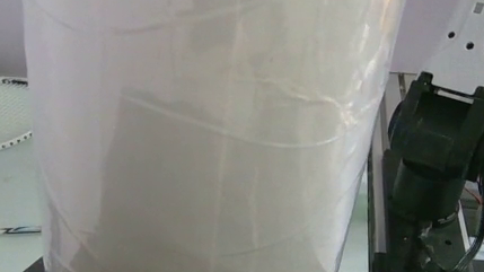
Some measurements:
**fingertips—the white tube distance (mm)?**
about 100mm

